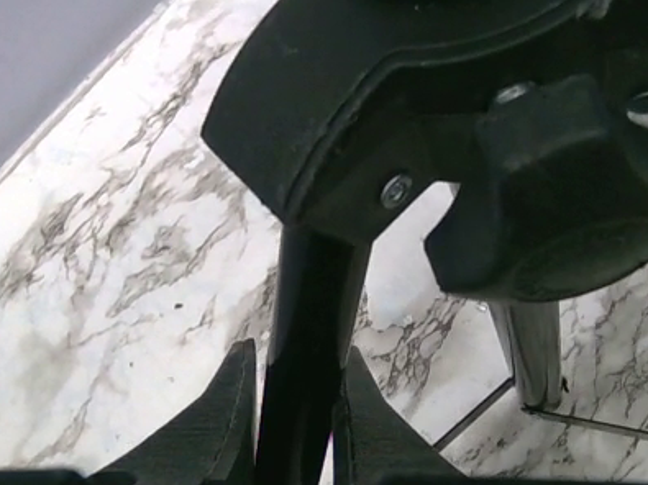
Prompt: In this photo, does the point at (320, 421) lie less than 6 cm from the point the shot was taken from?
Response: No.

Prompt: How much distance separates the camera from the point at (46, 53)? No need to be exact.
Response: 48 cm.

Prompt: Estimate how far from the lens the point at (17, 326) is. No need to be exact.
Response: 42 cm.

